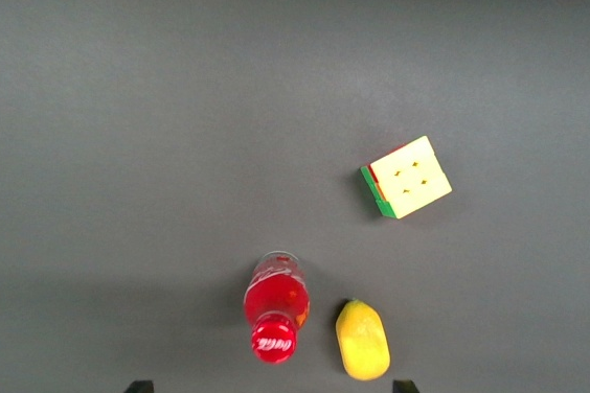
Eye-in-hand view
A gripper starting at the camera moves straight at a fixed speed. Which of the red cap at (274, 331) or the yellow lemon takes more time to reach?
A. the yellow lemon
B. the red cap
A
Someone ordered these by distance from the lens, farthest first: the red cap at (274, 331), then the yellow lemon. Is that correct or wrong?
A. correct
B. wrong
B
